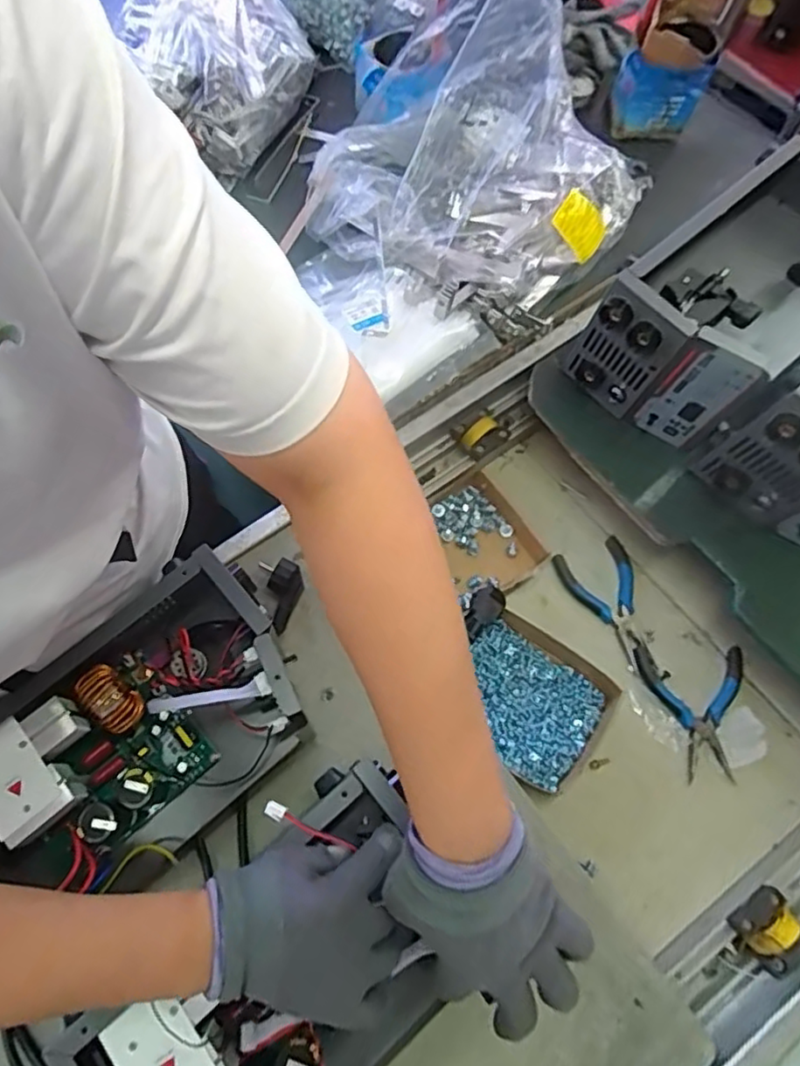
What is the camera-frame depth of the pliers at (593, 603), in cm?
72.9
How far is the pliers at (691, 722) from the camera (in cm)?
68.2
